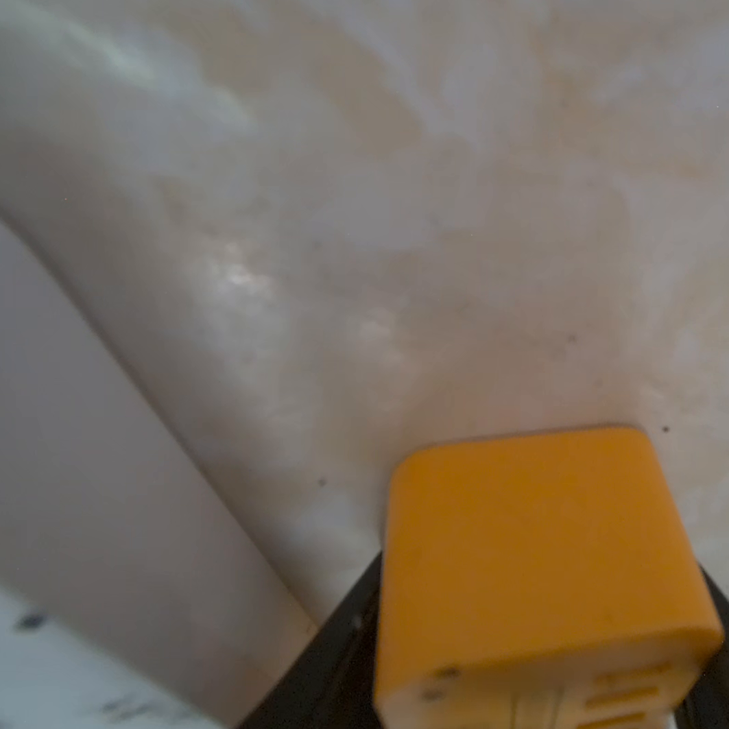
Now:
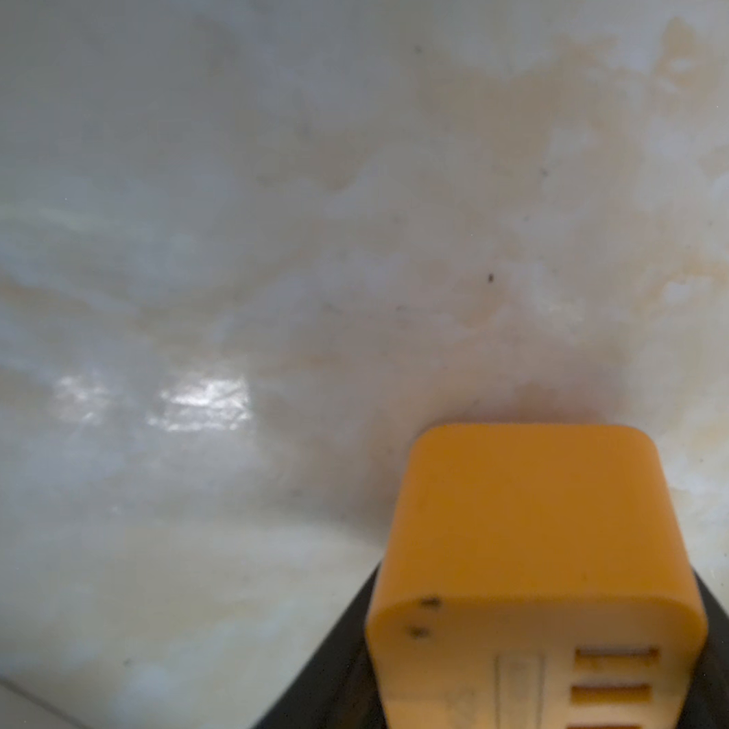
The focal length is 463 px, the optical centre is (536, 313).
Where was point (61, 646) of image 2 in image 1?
[270, 447]
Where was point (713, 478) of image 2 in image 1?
out of view
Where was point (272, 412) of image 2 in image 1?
[606, 226]
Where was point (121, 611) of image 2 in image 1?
[342, 425]
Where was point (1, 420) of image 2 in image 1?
[329, 130]
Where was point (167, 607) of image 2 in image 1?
[387, 435]
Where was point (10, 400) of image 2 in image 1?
[350, 103]
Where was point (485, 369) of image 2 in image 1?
out of view
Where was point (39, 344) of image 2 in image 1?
[417, 27]
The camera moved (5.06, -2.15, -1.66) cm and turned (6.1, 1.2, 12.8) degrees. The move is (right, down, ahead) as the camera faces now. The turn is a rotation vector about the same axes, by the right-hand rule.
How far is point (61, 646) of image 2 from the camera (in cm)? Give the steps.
Same point in image 1: (270, 447)
Lens distortion: small, but non-square pixels can throw off triangulation
Depth by eye ≈ 8.5 cm
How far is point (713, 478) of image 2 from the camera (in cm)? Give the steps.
Same point in image 1: out of view, so can't triangulate
Depth by eye ≈ 12.8 cm
